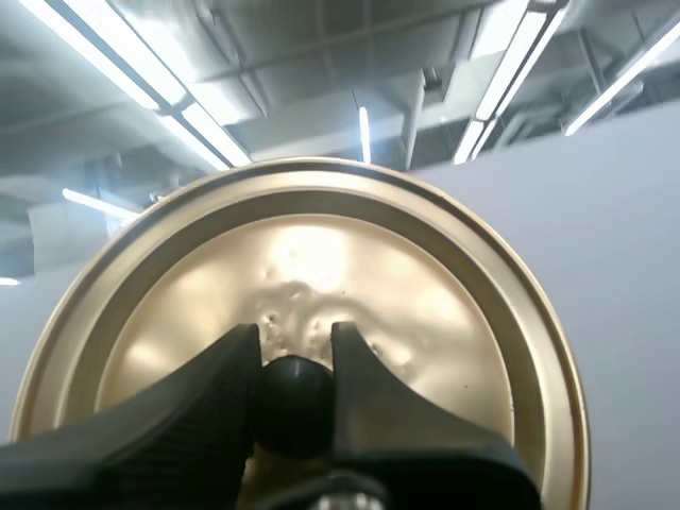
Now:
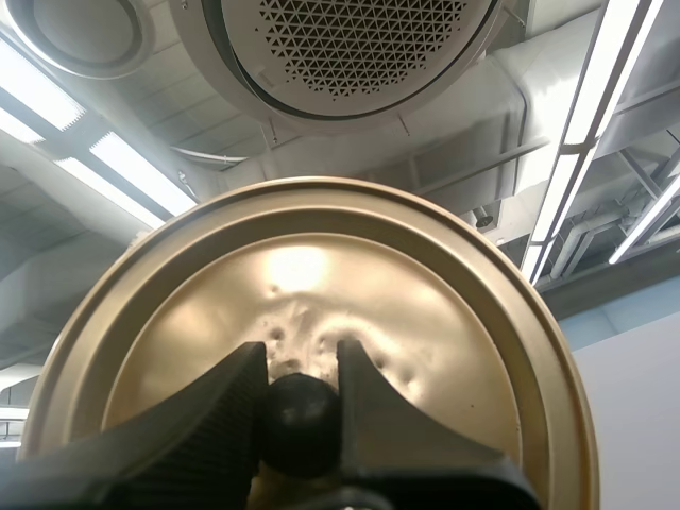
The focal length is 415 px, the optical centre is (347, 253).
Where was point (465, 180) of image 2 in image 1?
[421, 27]
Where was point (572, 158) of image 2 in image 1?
[538, 18]
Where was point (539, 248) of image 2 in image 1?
[481, 125]
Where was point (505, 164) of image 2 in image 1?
[467, 14]
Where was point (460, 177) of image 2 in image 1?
[416, 23]
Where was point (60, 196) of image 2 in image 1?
out of view
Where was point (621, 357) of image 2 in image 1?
[564, 149]
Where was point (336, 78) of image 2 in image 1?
out of view
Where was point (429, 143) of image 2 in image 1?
out of view
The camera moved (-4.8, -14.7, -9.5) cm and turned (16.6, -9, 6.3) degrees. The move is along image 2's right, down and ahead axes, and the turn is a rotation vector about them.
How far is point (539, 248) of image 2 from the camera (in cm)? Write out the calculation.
Same point in image 1: (481, 125)
Lens distortion: small
With the camera's turn undone = (481, 125) rotated by (-16.6, 9, -6.3) degrees = (540, 228)
Disparity in y = 228 − 248 = -20 px
Pixels from centre = 228 − 253 = -25 px
Depth = (focal length × move down − pixels from centre × move ahead) ÷ disparity = (415 × (-14.7) − (-25) × (-9.5)) ÷ (-20) = (-6100.5 − 237.5) ÷ (-20) = -6338 ÷ (-20) = 316.9 cm
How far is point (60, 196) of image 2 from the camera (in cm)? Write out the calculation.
Same point in image 1: out of view, so can't triangulate
Depth ≈ 169.6 cm
